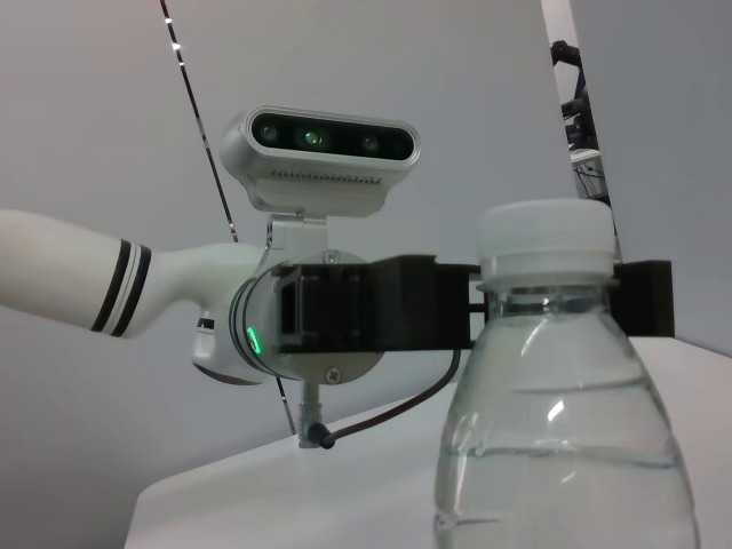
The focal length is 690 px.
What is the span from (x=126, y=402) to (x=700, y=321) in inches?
23.68

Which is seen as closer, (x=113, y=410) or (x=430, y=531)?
(x=430, y=531)

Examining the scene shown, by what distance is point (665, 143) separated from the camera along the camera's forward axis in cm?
68.4

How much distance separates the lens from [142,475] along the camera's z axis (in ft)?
2.45

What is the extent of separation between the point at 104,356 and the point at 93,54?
30.1cm

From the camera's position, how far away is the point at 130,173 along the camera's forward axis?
2.303 ft

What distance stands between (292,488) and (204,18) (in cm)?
46.5

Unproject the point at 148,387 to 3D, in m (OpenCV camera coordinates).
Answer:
(-0.238, 0.117, 0.737)

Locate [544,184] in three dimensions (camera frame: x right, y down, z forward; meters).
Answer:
(0.198, -0.106, 0.802)

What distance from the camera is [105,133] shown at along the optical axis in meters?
0.69

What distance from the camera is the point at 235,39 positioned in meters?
0.70

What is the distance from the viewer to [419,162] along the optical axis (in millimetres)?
762

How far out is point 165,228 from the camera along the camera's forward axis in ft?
2.36

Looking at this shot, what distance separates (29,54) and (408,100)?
14.78 inches

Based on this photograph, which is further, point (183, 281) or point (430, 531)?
point (430, 531)

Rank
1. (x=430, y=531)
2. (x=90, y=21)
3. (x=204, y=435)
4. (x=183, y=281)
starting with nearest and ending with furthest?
(x=183, y=281) < (x=430, y=531) < (x=90, y=21) < (x=204, y=435)

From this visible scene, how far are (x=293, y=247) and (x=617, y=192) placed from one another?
22.73 inches

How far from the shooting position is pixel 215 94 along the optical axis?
706 millimetres

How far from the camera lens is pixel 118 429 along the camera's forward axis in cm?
73.4

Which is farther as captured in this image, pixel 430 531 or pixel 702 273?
pixel 702 273

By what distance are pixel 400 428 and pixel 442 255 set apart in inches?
7.84

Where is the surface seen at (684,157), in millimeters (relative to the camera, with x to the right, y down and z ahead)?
(294, -113, 661)

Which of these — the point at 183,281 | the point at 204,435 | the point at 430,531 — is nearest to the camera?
the point at 183,281
